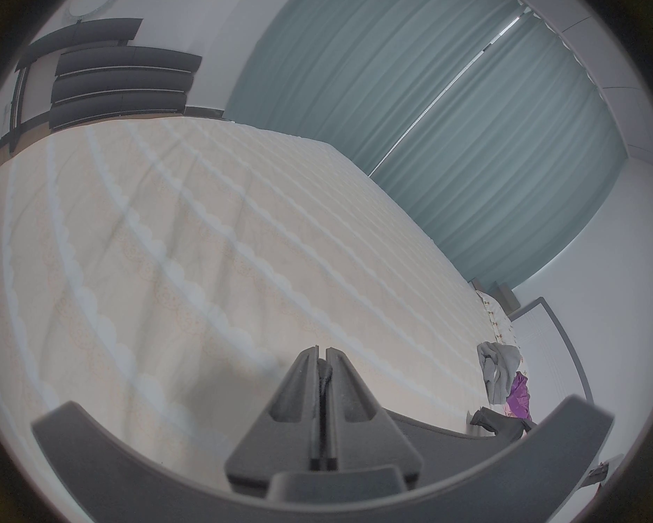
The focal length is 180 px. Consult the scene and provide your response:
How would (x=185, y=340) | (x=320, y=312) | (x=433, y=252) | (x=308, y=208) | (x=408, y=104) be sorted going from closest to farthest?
(x=185, y=340) → (x=320, y=312) → (x=308, y=208) → (x=433, y=252) → (x=408, y=104)

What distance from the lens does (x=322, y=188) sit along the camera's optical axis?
1.452 feet

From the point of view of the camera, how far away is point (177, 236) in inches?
5.92

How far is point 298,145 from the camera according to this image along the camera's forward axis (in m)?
0.598

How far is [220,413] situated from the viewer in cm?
9.5

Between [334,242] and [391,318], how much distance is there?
0.531ft

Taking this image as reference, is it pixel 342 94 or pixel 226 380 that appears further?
pixel 342 94

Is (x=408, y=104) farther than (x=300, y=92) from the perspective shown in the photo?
No

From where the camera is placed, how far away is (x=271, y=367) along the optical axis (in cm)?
14.0

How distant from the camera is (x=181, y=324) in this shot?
0.374ft

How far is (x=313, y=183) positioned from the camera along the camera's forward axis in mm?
430

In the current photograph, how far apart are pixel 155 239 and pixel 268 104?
71.02 inches

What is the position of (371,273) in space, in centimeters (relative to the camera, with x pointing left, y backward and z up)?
(-8.2, -32.8, -2.3)

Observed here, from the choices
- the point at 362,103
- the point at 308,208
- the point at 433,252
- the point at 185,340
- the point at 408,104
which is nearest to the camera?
the point at 185,340

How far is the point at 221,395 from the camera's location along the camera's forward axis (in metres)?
0.103

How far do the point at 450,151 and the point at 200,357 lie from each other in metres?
1.574

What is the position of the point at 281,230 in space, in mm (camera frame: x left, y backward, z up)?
(64, -252, 45)

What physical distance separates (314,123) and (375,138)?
0.498 meters

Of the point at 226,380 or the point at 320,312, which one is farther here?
the point at 320,312

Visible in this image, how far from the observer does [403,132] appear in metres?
1.064

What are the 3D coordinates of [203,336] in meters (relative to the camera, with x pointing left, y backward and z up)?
(0.097, -0.120, -0.060)

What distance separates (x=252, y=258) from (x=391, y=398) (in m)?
0.239

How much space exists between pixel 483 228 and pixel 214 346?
5.663ft
